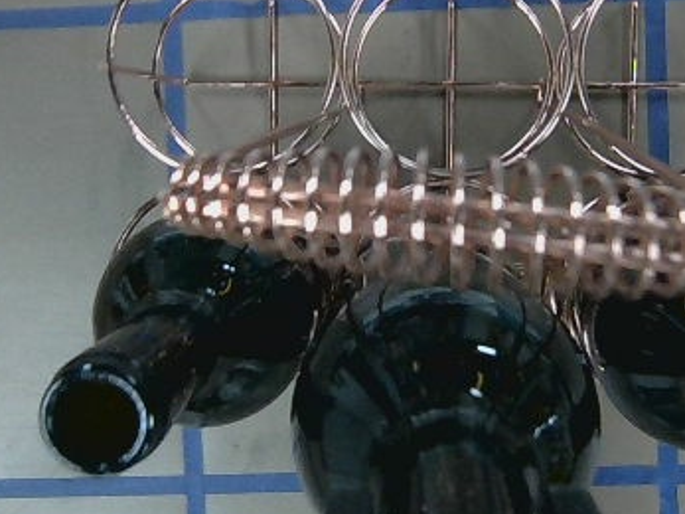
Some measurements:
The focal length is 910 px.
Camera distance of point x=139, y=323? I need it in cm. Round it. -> The depth of point x=139, y=323 is 24 centimeters.
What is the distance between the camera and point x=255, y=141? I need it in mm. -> The distance between the lens and point x=255, y=141 is 451 millimeters.
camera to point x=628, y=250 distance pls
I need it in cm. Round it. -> The depth of point x=628, y=250 is 19 centimeters.
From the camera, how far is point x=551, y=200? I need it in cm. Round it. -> From the viewpoint of this photo, point x=551, y=200 is 21 centimeters away.
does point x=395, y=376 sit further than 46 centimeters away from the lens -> No
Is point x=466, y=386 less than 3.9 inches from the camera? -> No
